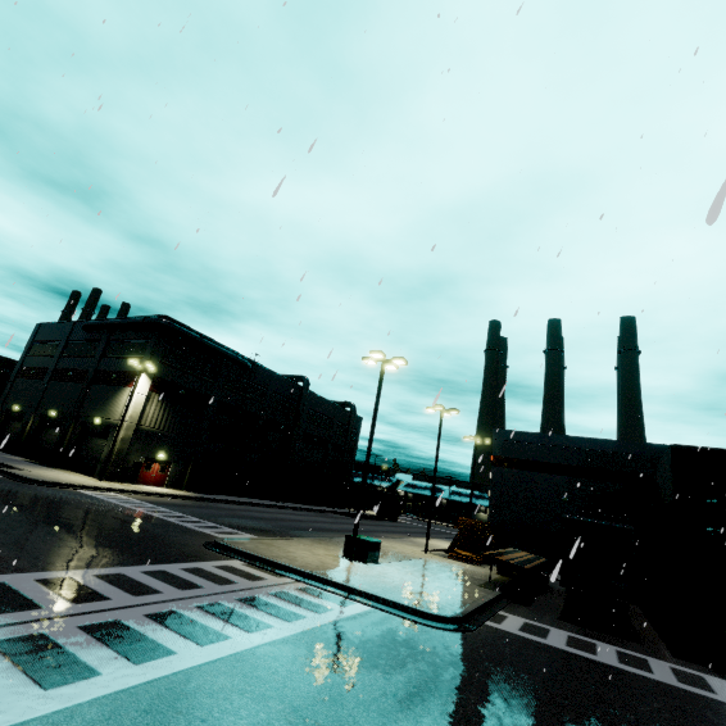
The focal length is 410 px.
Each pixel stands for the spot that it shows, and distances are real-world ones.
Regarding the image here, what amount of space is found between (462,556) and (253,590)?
754 inches

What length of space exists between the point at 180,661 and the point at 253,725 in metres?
2.12

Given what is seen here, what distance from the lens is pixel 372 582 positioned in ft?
50.8

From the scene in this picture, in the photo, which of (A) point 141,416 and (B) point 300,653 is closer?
(B) point 300,653

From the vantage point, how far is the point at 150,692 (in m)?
6.14

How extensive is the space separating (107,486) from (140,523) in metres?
13.0

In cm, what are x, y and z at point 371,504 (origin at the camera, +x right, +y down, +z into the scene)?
(107, 1979, 5828)

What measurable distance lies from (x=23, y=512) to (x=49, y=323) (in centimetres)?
4092

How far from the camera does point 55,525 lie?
15.4m

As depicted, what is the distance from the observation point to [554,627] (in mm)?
15610

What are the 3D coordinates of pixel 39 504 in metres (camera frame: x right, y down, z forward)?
(-15.01, 6.56, 18.83)

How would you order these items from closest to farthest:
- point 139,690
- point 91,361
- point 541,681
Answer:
point 139,690
point 541,681
point 91,361

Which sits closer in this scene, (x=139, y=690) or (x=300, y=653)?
(x=139, y=690)

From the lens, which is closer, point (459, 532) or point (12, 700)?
point (12, 700)

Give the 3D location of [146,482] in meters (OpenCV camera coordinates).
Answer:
(-19.37, 10.72, 36.60)

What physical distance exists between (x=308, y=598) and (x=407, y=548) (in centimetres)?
1792

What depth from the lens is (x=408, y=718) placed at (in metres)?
6.98

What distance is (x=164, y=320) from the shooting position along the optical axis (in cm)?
3633

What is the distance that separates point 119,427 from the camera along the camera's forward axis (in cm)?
3329

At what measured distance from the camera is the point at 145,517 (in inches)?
840

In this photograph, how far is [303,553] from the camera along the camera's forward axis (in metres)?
18.7

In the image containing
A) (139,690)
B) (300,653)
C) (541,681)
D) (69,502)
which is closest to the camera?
(139,690)

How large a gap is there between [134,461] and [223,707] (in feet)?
113
